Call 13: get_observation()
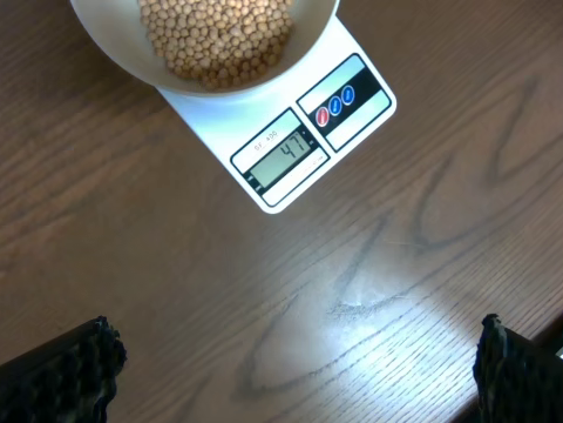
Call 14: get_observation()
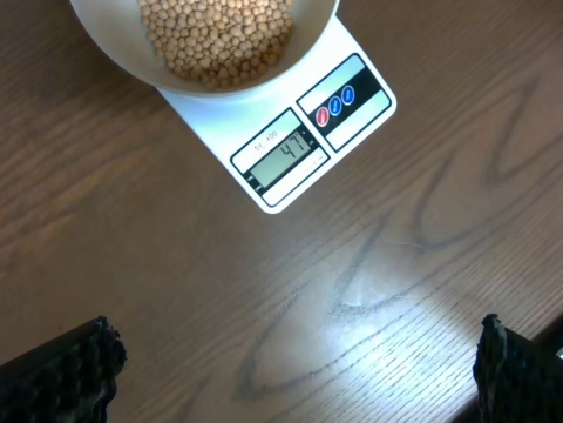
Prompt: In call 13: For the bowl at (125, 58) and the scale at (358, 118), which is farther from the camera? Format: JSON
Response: {"answer": "scale"}

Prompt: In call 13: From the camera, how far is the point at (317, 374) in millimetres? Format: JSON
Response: {"answer_mm": 346}

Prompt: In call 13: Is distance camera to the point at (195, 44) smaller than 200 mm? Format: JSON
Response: {"answer": false}

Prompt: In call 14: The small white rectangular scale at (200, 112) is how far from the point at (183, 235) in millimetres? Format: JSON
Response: {"answer_mm": 105}

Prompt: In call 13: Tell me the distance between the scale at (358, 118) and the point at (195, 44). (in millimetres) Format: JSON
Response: {"answer_mm": 142}

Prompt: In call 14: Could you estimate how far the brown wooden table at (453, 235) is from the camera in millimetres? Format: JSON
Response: {"answer_mm": 349}

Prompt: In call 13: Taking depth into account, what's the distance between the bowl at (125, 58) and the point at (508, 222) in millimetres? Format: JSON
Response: {"answer_mm": 349}

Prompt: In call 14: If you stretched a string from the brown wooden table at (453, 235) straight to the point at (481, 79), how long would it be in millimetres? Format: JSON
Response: {"answer_mm": 148}

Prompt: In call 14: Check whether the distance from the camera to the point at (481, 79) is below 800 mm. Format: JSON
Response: {"answer": true}

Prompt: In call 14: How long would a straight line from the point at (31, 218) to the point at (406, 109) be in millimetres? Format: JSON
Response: {"answer_mm": 337}

